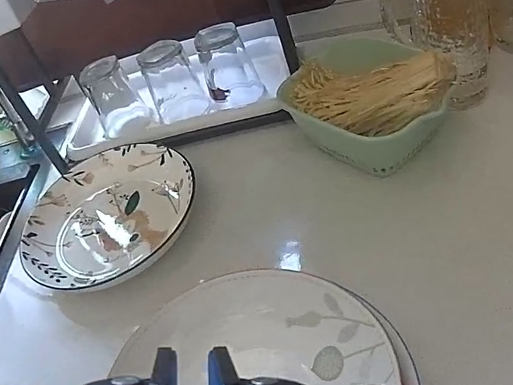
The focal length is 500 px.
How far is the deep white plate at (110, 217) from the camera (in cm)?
48.2
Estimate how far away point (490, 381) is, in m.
0.264
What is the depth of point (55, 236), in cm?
49.9
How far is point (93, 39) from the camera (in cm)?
53.5
